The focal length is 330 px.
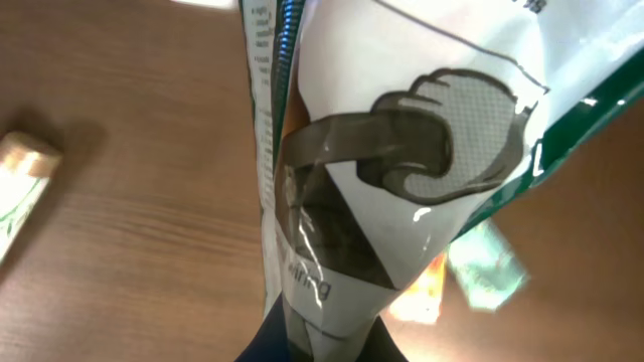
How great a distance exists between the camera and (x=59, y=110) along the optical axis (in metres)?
0.370

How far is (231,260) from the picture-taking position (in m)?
0.375

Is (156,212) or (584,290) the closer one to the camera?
(156,212)

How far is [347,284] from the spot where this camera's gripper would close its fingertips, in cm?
4.0

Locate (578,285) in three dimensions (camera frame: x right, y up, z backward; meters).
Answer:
(0.328, -0.133, -0.409)

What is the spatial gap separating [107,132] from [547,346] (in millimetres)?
590

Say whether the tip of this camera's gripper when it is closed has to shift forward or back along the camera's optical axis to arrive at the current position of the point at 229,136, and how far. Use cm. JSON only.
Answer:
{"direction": "forward", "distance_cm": 28.8}

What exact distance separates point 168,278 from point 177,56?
0.845ft

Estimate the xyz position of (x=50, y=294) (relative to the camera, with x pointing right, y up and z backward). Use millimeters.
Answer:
(-297, -127, -358)

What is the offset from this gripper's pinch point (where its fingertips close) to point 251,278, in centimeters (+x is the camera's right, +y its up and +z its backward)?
(-7.8, -7.8, -28.1)

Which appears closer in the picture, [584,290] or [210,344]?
[210,344]

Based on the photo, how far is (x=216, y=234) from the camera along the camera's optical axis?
0.375 metres

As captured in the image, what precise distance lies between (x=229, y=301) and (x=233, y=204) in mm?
110

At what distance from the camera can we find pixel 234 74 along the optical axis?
0.387 meters

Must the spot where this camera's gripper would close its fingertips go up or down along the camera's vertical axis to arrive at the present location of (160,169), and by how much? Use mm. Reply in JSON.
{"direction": "up", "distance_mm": 47}

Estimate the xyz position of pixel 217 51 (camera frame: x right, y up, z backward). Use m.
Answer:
(-0.121, 0.153, -0.387)

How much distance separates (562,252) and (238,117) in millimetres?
437

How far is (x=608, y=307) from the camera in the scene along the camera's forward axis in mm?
411

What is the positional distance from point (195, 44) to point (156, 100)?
8.0cm

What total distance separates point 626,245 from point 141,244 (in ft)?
1.969

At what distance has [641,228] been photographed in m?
0.421

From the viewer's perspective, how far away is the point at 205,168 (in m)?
0.378

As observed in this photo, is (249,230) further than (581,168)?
No

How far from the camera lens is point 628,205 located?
1.382ft

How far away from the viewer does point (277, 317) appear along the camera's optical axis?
0.234ft
